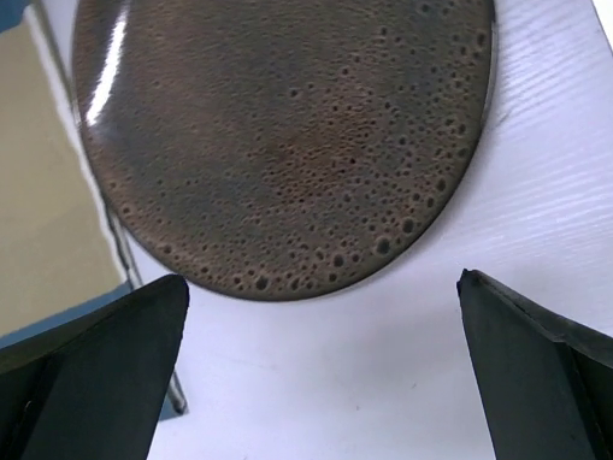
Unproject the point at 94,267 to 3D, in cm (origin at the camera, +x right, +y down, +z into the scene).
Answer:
(-14.4, 2.6, 33.4)

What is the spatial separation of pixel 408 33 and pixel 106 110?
183 millimetres

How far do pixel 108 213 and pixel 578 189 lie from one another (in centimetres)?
27.9

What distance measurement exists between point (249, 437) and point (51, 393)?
24.1 centimetres

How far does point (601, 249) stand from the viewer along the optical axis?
0.21 m

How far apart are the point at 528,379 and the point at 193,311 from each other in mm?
243

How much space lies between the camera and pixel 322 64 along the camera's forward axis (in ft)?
0.79

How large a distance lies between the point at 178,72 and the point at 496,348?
233mm

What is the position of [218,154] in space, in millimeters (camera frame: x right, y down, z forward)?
(-49, -43, 272)

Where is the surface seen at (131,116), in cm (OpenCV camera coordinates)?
(-10.3, -6.7, 28.6)

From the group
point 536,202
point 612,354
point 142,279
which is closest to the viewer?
point 612,354

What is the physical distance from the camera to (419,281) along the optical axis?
24.3 centimetres

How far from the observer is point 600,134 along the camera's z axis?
200mm

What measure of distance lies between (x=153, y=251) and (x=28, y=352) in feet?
0.65

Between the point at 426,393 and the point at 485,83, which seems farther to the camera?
the point at 426,393

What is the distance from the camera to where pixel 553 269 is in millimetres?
215

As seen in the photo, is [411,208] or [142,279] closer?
[411,208]

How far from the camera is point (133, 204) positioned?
0.29 m

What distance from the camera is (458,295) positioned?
0.24 m

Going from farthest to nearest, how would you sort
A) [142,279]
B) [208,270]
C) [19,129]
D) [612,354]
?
[19,129] > [142,279] > [208,270] > [612,354]

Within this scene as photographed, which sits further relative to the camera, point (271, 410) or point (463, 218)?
point (271, 410)

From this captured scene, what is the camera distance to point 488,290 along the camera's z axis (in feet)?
0.39

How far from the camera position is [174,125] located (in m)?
0.28
